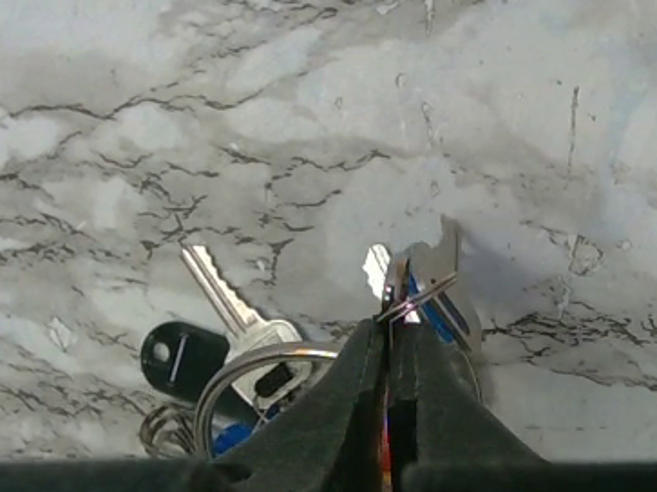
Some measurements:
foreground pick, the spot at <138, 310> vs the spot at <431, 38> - The spot at <431, 38>.
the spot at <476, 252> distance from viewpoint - 7.4 inches.
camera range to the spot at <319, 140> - 7.9 inches.
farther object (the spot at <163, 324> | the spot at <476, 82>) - The spot at <163, 324>.
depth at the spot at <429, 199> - 7.5 inches.
